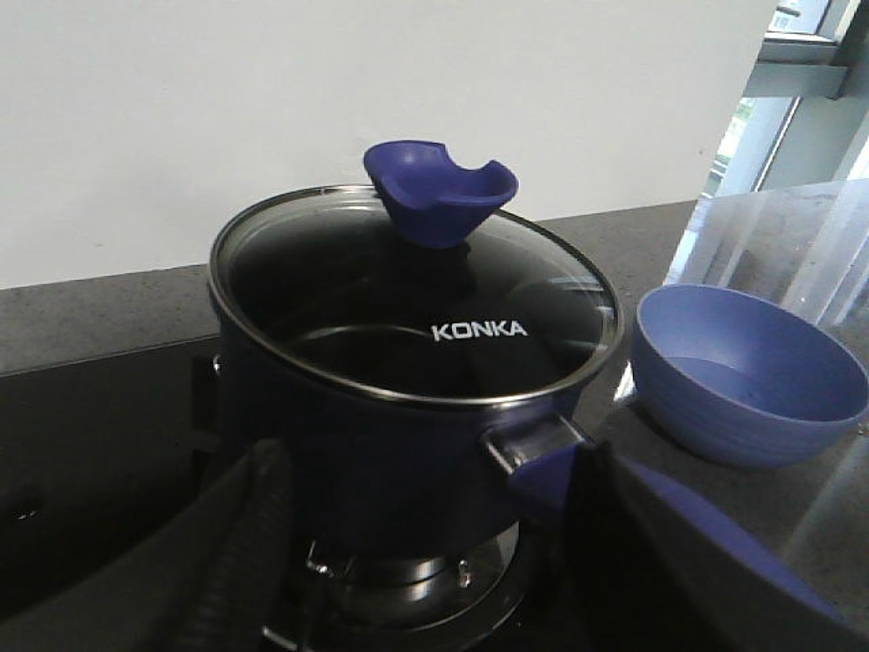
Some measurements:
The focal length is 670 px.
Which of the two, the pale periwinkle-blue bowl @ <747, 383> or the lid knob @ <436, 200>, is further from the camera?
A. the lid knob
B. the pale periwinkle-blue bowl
B
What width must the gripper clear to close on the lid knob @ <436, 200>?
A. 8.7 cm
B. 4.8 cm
B
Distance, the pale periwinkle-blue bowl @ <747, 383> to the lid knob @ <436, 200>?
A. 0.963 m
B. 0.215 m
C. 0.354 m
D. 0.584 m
C
